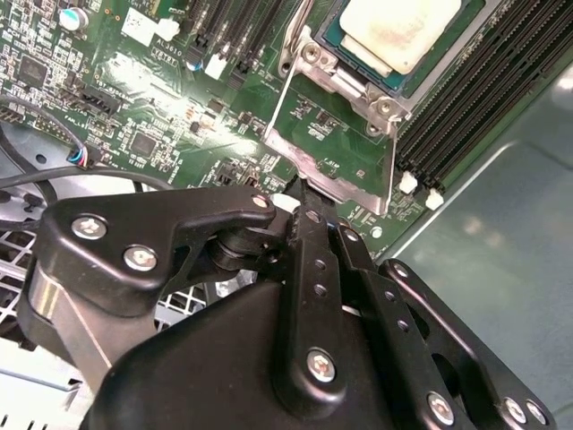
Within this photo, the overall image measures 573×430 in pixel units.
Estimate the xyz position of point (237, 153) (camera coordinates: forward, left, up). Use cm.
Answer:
(19.5, 2.6, 3.3)

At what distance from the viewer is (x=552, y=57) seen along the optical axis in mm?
173

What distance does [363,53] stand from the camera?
163mm

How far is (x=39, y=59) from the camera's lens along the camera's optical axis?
165 millimetres

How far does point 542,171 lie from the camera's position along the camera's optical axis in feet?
0.55

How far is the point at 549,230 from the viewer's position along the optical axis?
5.94 inches

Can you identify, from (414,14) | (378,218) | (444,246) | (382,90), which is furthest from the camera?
(378,218)

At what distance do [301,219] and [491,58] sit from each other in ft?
0.44

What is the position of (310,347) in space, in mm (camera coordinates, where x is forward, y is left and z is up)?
(65, -5, -24)

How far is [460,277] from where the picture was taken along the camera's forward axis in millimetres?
180

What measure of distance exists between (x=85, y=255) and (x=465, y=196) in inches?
7.73

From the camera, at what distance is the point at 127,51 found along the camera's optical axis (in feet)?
0.54

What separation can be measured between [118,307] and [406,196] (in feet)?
0.60

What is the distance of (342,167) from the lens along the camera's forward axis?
0.665 feet

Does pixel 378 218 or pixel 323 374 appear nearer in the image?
pixel 323 374

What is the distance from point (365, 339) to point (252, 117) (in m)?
0.13

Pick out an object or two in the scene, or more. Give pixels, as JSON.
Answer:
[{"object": "cpu cover", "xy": [358, 196]}]

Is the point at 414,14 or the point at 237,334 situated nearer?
the point at 237,334
